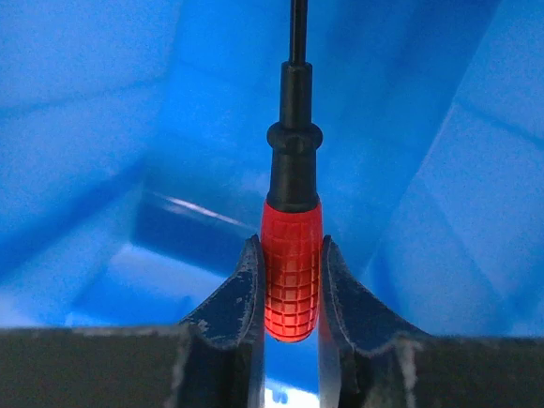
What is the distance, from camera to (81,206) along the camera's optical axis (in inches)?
6.18

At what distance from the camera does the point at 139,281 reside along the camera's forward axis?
0.20 meters

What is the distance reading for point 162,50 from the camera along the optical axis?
0.562 feet

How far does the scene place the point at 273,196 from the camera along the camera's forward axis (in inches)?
4.76

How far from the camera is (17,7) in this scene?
9.4 centimetres

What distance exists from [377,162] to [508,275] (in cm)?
8.7

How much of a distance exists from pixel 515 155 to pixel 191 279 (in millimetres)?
153

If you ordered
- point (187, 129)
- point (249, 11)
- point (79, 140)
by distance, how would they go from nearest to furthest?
point (79, 140), point (249, 11), point (187, 129)

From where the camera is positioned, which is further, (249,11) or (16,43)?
(249,11)

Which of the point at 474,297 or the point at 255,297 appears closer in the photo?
the point at 255,297

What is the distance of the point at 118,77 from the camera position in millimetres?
148

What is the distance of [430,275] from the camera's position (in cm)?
15.5

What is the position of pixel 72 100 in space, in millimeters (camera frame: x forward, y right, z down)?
(127, -60, -31)

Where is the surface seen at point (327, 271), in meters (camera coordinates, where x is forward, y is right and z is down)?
(0.109, 0.015, 0.018)

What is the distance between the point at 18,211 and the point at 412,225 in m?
0.15

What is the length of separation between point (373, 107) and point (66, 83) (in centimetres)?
12.0

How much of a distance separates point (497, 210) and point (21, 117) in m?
0.14

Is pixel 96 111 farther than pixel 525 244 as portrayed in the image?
Yes

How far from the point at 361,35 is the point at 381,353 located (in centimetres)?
15.4

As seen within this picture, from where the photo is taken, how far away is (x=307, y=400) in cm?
18.3

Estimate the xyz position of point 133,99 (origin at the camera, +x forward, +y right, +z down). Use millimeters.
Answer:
(164, -55, -41)

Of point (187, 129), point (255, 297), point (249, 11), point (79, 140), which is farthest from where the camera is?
point (187, 129)

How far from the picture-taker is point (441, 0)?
0.16 meters
